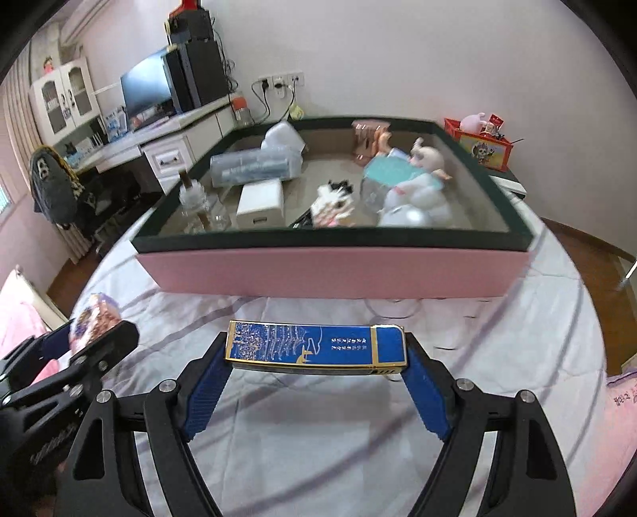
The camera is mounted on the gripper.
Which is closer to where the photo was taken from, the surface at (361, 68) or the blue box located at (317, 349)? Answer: blue box located at (317, 349)
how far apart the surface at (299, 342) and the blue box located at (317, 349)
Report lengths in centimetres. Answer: 0.8
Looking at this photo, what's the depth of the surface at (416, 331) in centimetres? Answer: 14.0
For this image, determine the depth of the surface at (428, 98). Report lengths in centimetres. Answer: 89.6
